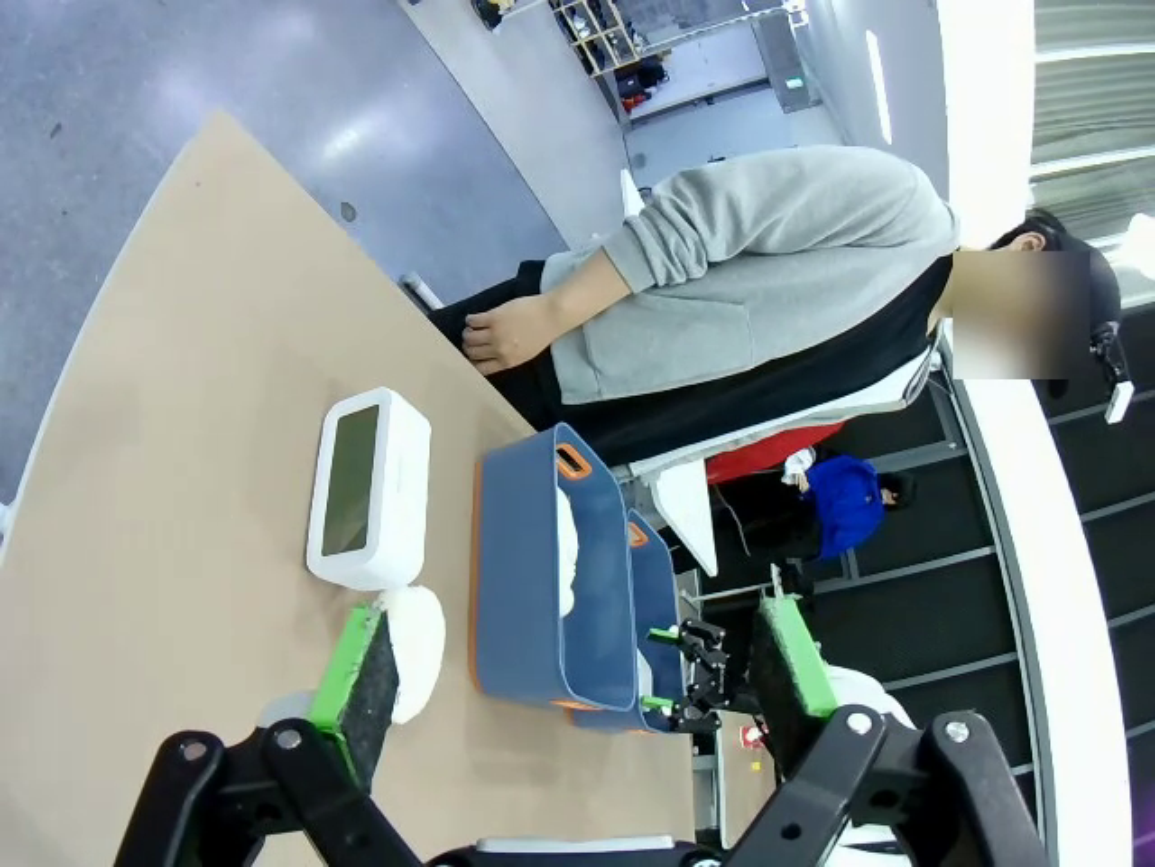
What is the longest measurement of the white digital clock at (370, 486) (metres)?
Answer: 0.139 metres
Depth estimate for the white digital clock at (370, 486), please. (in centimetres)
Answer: 41.5 centimetres
